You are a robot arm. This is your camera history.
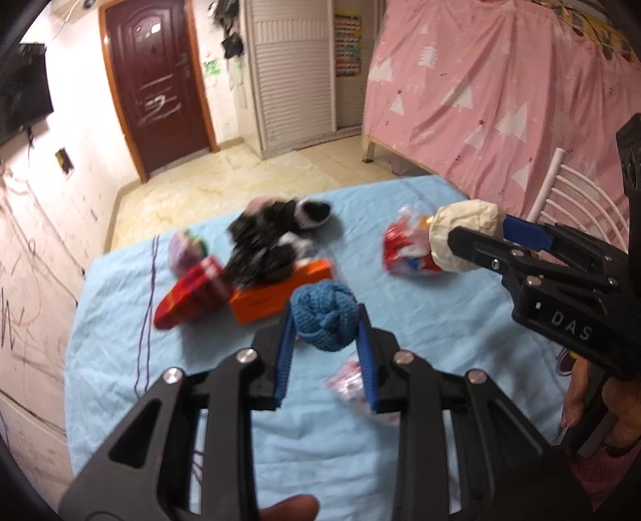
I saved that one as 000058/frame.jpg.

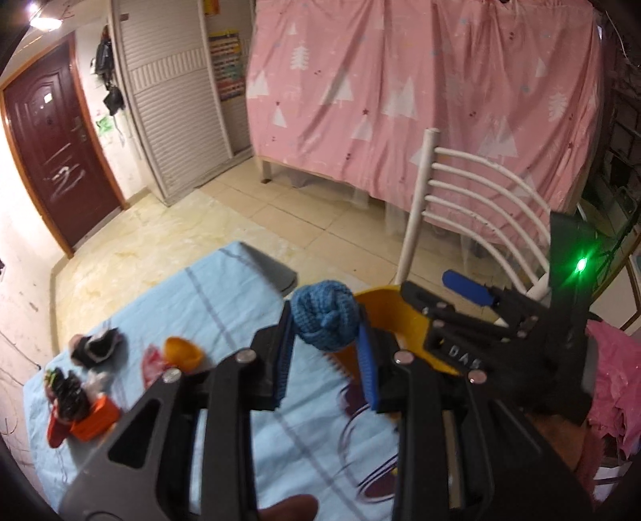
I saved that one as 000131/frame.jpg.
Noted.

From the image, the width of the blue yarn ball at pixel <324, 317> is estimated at 2.8 cm.
